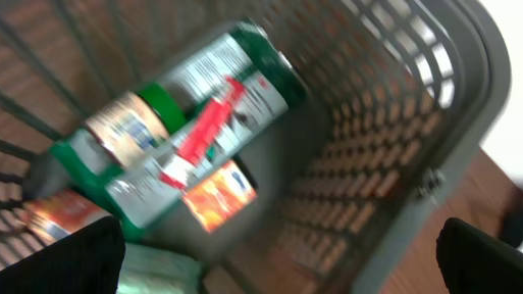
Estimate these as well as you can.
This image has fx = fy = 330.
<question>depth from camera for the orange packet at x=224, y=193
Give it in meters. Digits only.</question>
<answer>0.394</answer>
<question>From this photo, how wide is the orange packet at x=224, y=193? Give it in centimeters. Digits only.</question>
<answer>7.3</answer>
